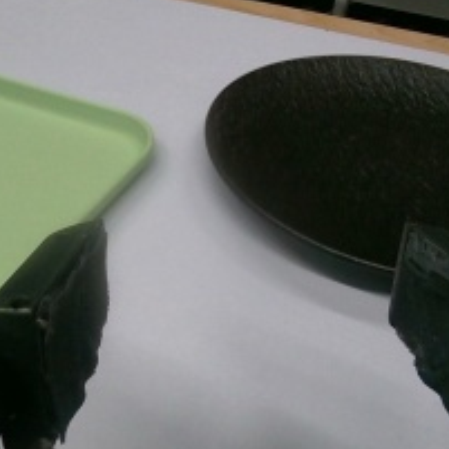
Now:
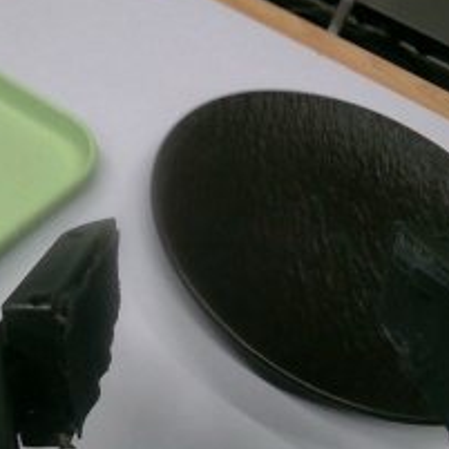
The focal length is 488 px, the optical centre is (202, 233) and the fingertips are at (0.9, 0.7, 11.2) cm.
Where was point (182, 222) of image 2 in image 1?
[241, 170]
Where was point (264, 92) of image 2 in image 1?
[286, 62]
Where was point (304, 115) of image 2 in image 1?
[326, 74]
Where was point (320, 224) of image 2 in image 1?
[364, 156]
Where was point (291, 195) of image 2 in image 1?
[331, 138]
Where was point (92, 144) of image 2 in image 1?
[148, 131]
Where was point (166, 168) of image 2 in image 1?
[216, 133]
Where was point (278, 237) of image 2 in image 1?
[327, 171]
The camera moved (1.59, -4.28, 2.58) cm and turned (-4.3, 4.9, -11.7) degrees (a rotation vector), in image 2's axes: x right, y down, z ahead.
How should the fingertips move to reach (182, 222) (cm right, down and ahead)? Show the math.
Match in image 1: (241, 170)
Lens distortion: small
Corrected for the turn = (241, 170) rotated by (4.3, -4.9, 11.7) degrees = (215, 138)
Disparity in y = 138 − 222 = -84 px
Pixels from centre = 138 − 233 = -95 px
Depth = (focal length × move down − pixels from centre × move ahead) ÷ disparity = (488 × (-4.28) − (-95) × 2.58) ÷ (-84) = (-2088.64 − (-245.1)) ÷ (-84) = -1843.54 ÷ (-84) = 21.9 cm
Right of the camera = (x − centre x) × depth ÷ focal length = (182 − 202) × 21.9 ÷ 488 = -0.9 cm
Down from the camera = (y − centre y) × depth ÷ focal length = (222 − 233) × 21.9 ÷ 488 = -0.5 cm
Offset = (right, down, depth) − fingertips = (-0.9, -0.5, 21.9) − (0.9, 0.7, 11.2) = (-1.8, -1.2, 10.7) cm
Is that point where the fingertips would close? no
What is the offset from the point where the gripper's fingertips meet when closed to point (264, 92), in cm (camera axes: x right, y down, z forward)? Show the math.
Match in image 1: (286, 62)
Lens distortion: small
Corrected for the turn = (286, 62) rotated by (4.3, -4.9, 11.7) degrees = (283, 40)
Disparity in y = 40 − 92 = -52 px
Pixels from centre = 40 − 233 = -193 px
Depth = (focal length × move down − pixels from centre × move ahead) ÷ disparity = (488 × (-4.28) − (-193) × 2.58) ÷ (-52) = (-2088.64 − (-497.94)) ÷ (-52) = -1590.7 ÷ (-52) = 30.6 cm
Right of the camera = (x − centre x) × depth ÷ focal length = (264 − 202) × 30.6 ÷ 488 = 3.9 cm
Down from the camera = (y − centre y) × depth ÷ focal length = (92 − 233) × 30.6 ÷ 488 = -8.8 cm
Offset = (right, down, depth) − fingertips = (3.9, -8.8, 30.6) − (0.9, 0.7, 11.2) = (3.0, -9.5, 19.4) cm
Is that point where the fingertips would close? no
